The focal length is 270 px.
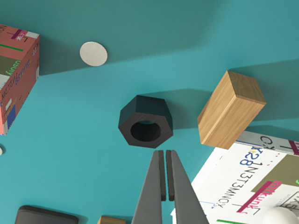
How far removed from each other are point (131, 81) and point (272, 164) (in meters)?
0.15

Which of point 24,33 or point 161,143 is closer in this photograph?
point 24,33

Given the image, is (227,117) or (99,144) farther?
(99,144)

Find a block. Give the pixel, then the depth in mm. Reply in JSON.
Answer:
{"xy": [230, 110], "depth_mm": 181}

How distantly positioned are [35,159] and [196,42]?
0.20 m

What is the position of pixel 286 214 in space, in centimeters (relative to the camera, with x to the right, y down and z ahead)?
(13.9, 10.5, 27.4)

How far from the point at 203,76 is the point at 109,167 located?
14.4 cm

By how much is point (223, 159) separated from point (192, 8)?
13.6 cm

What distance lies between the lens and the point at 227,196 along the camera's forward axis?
28.2cm

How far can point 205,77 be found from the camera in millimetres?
200

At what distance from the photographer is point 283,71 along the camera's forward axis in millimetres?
195

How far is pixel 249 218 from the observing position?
31.4cm

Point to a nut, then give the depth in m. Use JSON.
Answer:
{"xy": [143, 131], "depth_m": 0.228}

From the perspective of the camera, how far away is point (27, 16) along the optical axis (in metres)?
0.17

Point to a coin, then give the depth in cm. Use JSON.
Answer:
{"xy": [93, 53], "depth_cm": 18.6}

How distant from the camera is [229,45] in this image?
182 millimetres

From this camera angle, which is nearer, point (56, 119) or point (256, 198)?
point (56, 119)

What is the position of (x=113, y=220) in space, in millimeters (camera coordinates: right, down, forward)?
(-48, 143, 351)

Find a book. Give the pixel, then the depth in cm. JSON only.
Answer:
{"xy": [249, 180], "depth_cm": 26.1}

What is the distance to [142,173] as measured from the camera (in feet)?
0.94

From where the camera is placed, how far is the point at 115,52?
0.19 meters
